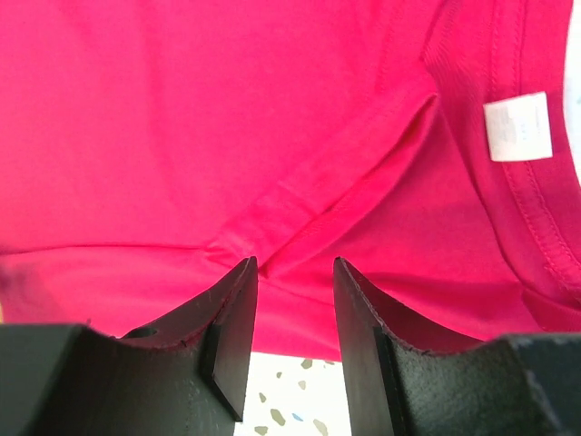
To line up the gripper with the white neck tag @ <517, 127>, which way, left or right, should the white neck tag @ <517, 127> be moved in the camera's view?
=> left
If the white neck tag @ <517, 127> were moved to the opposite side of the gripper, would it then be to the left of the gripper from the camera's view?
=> yes
